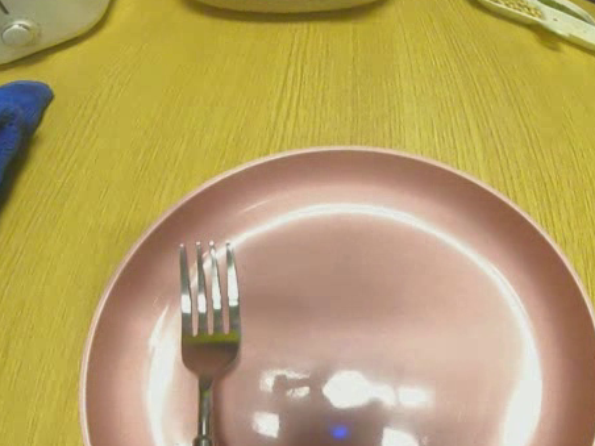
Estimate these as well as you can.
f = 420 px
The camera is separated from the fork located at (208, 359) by 14.9 centimetres.
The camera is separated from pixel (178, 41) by 29.5 centimetres.
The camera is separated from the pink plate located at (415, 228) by 18.6 centimetres.
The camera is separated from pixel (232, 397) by 14.8 centimetres.
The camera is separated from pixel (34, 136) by 24.2 centimetres.
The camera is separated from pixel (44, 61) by 29.9 centimetres.
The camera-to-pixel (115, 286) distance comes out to 14.5 centimetres.
